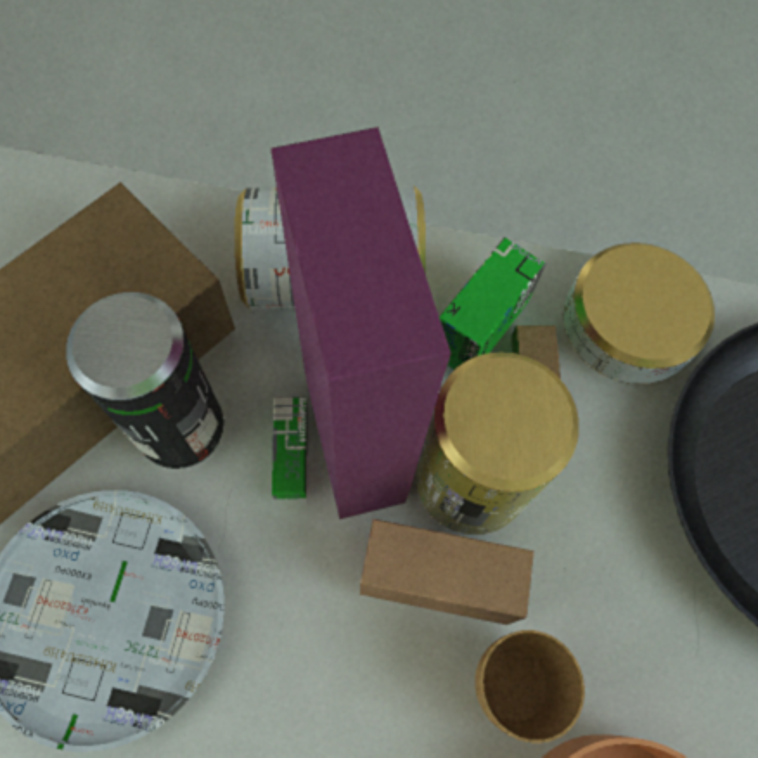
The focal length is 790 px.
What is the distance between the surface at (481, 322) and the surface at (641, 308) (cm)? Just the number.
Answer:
10
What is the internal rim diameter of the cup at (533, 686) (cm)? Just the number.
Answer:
5
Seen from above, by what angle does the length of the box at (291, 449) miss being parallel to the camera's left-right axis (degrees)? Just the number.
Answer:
88
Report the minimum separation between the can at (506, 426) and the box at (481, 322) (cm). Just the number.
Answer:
3
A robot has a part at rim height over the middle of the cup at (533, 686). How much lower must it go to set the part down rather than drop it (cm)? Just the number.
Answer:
5
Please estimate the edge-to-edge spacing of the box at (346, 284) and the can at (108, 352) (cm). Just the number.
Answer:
5
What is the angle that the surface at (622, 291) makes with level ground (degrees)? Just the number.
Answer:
0
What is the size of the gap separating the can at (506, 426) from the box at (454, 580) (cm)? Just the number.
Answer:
1
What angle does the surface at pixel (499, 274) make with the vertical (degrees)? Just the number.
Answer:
90
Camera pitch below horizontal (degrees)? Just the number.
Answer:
69
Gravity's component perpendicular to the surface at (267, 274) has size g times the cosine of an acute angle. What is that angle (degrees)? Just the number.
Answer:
54
